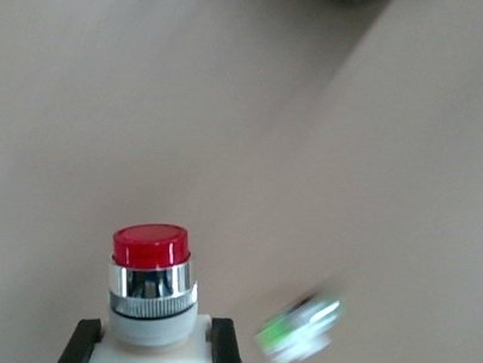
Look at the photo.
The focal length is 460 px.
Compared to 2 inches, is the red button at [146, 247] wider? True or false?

false

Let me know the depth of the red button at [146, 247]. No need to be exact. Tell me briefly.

Looking through the camera, the red button at [146, 247] is about 0.14 metres away.

